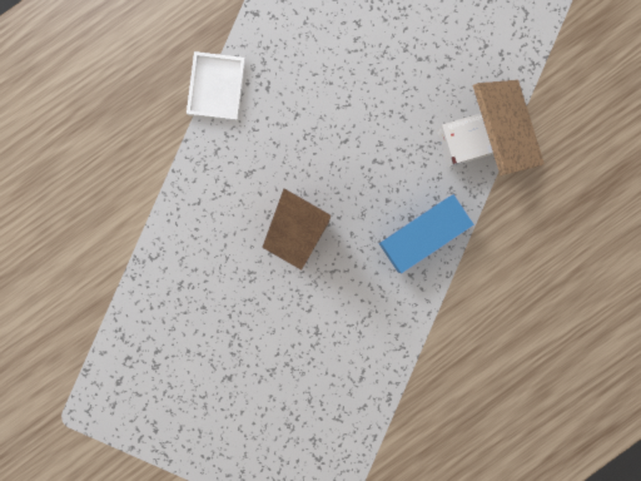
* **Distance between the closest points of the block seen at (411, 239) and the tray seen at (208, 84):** 20.8 cm
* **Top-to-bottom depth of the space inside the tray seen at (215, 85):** 0.8 cm
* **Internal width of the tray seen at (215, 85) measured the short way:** 4.9 cm
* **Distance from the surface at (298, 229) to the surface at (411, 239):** 12.6 cm
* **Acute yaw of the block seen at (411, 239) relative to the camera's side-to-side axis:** 34 degrees
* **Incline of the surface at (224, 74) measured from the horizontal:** 0 degrees
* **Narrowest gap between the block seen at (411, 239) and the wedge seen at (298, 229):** 6.0 cm
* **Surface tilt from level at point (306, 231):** 64 degrees
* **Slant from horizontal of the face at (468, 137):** 0 degrees
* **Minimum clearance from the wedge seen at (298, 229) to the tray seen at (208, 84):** 10.5 cm
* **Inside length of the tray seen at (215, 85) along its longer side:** 6.2 cm
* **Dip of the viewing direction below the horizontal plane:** 89 degrees
